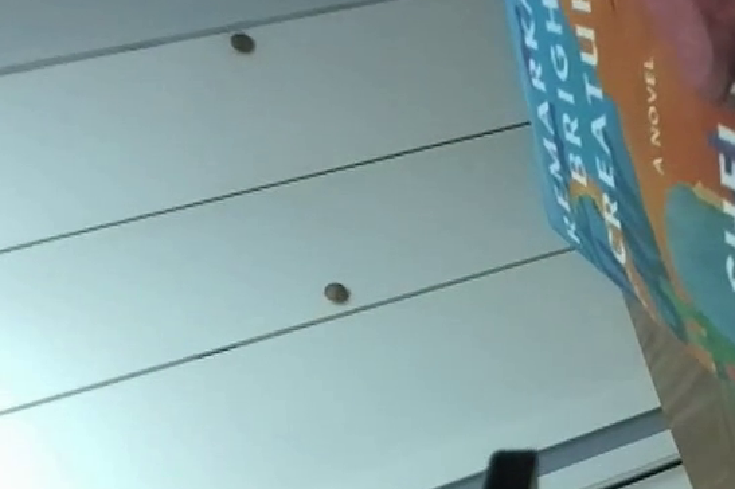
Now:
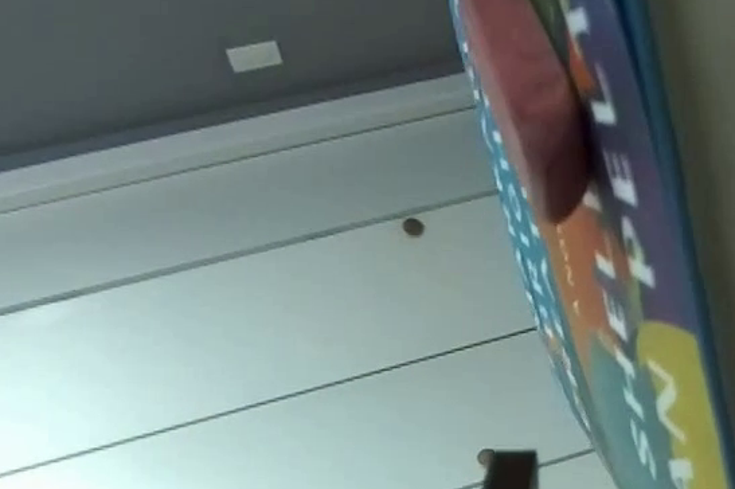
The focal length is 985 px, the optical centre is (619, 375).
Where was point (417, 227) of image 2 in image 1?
[247, 43]
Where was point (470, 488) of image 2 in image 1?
[316, 323]
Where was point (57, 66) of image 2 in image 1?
out of view
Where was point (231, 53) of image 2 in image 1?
out of view
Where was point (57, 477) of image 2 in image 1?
out of view
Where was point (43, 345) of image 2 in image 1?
out of view
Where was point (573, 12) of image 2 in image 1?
out of view
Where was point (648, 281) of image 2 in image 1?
out of view
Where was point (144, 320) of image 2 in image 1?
out of view
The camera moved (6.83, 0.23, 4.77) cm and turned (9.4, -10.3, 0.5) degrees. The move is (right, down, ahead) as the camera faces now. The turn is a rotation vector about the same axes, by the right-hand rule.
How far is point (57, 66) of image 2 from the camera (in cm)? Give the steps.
Match in image 1: out of view, so can't triangulate
Depth: about 237.1 cm
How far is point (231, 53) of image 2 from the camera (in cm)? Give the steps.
Match in image 1: out of view, so can't triangulate
Depth: about 255.4 cm
